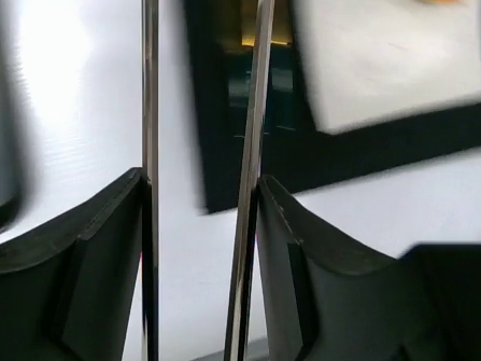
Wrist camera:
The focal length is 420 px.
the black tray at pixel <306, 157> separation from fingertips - 30 cm
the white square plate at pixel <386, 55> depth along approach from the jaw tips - 25 cm
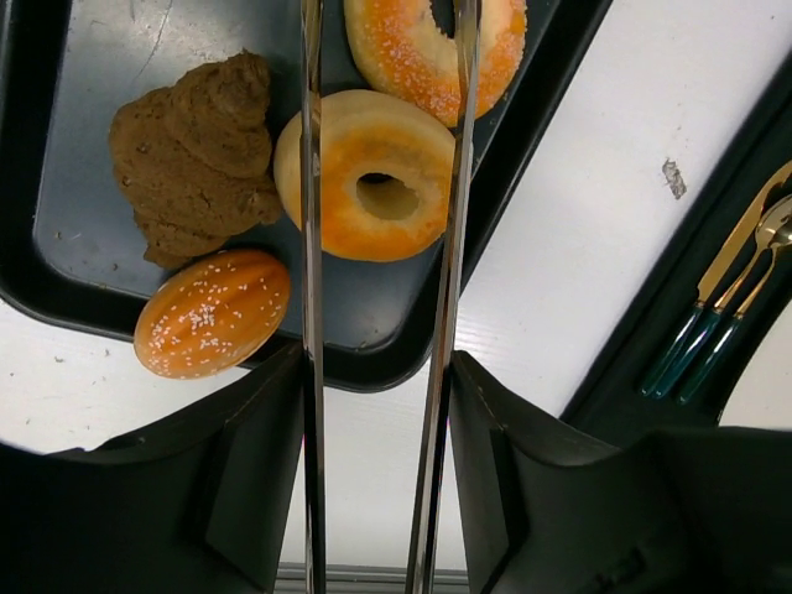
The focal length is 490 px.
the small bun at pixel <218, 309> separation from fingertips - 11 cm
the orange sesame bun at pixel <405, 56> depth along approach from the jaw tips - 14 cm
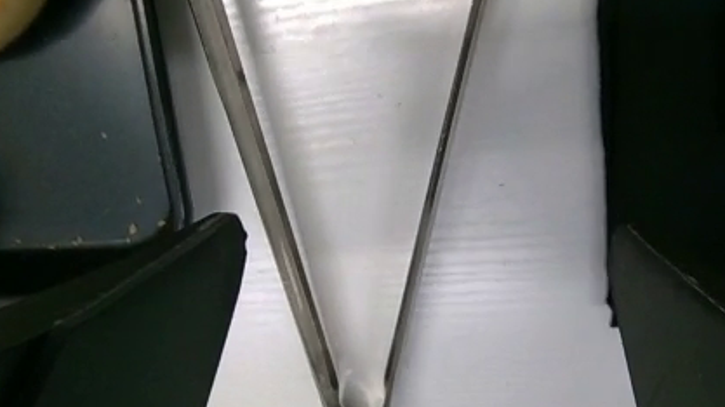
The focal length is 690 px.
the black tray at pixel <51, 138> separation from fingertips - 18 cm
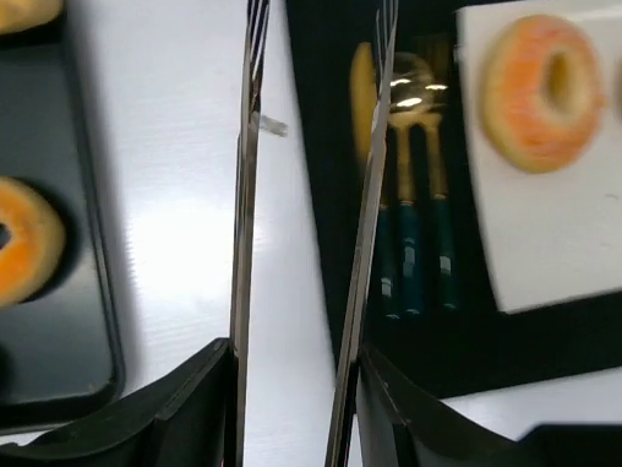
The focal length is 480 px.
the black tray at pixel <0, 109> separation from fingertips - 31 cm
